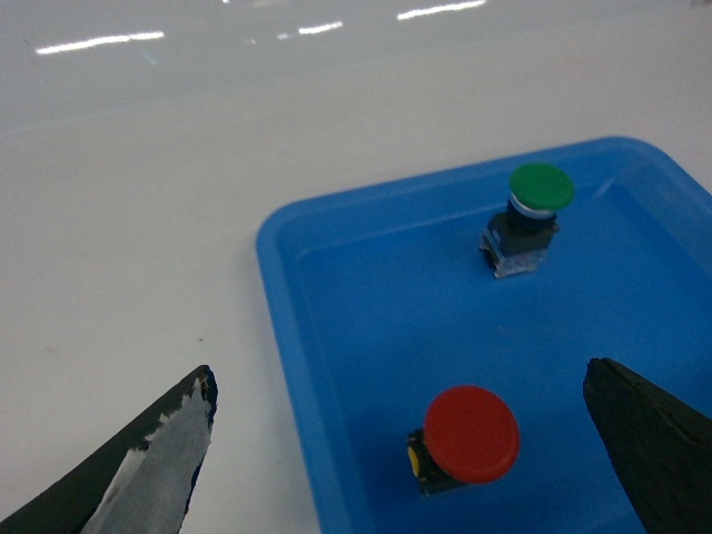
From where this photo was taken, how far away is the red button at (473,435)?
0.18 m.

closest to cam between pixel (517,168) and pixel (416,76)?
Pixel (517,168).

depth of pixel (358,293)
0.31 m.

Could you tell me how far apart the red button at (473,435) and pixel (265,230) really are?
0.19 m.

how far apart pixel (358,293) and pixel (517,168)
0.13 m.

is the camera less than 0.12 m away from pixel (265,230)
No.

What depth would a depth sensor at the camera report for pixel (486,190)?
0.35 m.

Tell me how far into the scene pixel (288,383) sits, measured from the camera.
0.24 m.

